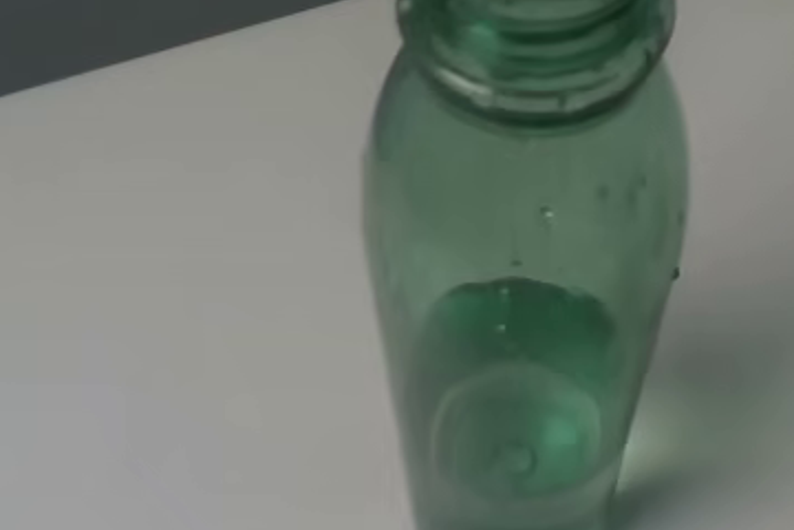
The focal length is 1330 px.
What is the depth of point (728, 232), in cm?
43.6
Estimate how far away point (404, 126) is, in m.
0.235
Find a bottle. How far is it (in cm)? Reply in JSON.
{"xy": [528, 149], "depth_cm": 22.5}
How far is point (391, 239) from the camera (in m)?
0.249
